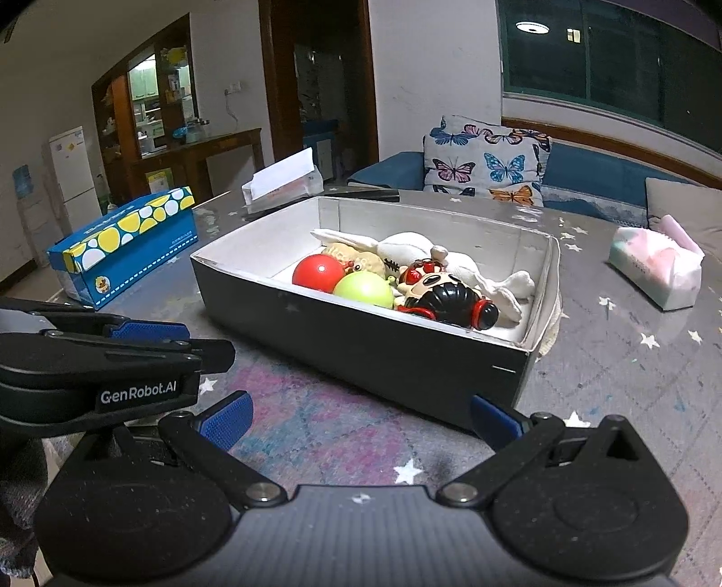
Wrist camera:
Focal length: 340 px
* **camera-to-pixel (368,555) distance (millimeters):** 41
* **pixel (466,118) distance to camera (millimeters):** 1578
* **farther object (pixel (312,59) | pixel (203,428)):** pixel (312,59)
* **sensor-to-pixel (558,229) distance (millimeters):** 470
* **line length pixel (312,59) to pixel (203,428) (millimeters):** 4406
